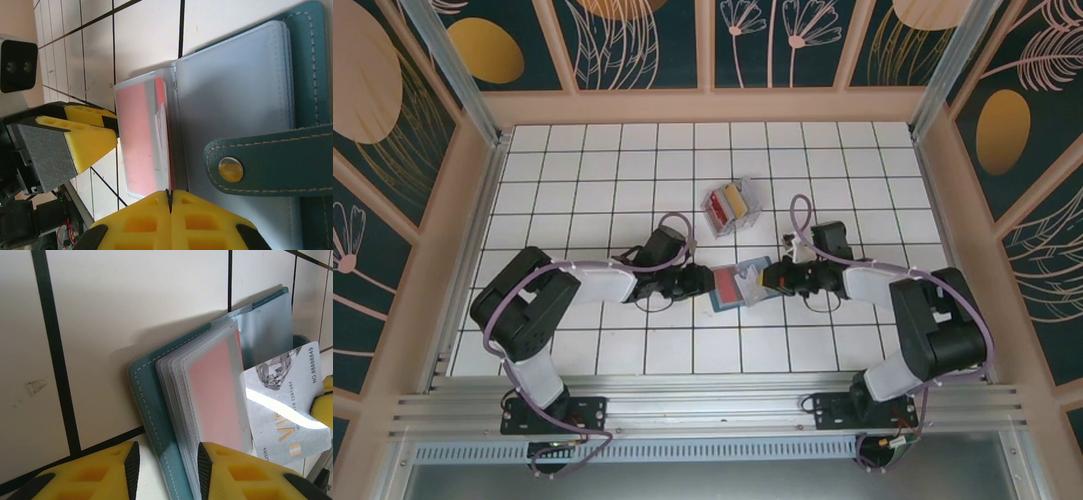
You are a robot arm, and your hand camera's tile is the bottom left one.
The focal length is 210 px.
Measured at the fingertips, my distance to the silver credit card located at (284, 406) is 8.9 cm.
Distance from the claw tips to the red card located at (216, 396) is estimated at 3.5 cm.
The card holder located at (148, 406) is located 2.4 cm from the end effector's fingertips.
